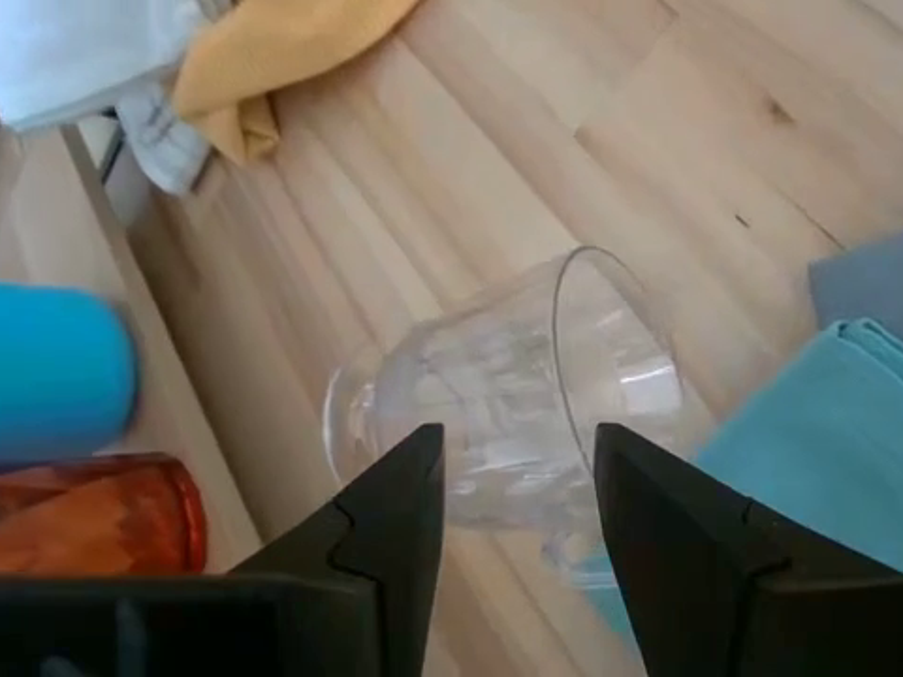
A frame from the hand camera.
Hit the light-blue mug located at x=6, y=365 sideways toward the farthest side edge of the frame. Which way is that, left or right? Right
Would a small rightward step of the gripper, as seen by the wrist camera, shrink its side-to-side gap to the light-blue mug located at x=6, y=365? No
